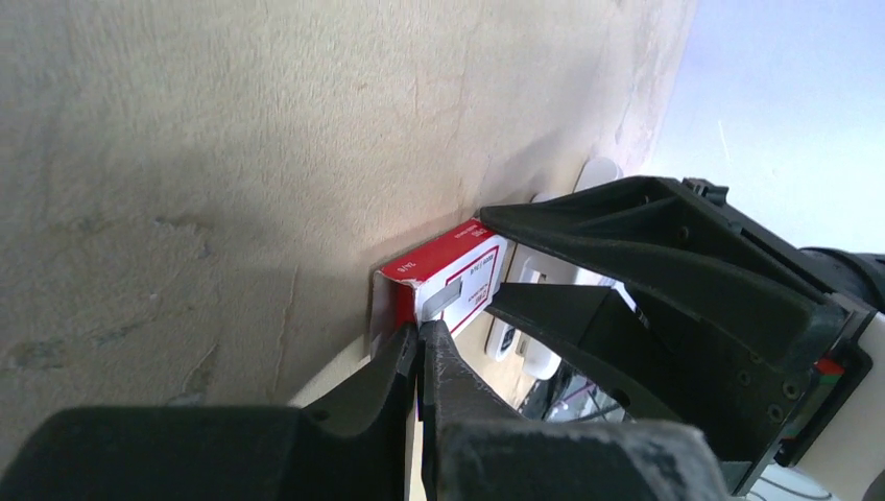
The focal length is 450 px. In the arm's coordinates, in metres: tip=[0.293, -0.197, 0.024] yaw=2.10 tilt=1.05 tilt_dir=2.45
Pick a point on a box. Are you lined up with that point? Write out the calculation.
Box: pixel (437, 284)
Going straight down, the gripper lands at: (383, 312)
Offset right in the image ≈ 0.009 m
Offset up in the image ≈ 0.013 m
Image right, in the arm's axes = (cos(yaw), sin(yaw)) = (cos(2.10), sin(2.10)) = (-0.505, 0.863)
Image up, in the arm's axes = (-sin(yaw), cos(yaw)) = (-0.863, -0.505)
Move = offset right × image right + offset up × image up = 0.009 × (-0.505, 0.863) + 0.013 × (-0.863, -0.505) = (-0.016, 0.001) m
Goal = tip + move = (0.293, -0.197) + (-0.016, 0.001) = (0.277, -0.196) m
Distance to move = √((-0.016)² + 0.001²) = 0.016 m
Lined up (within 0.02 m)? 0.016 < 0.02, so yes
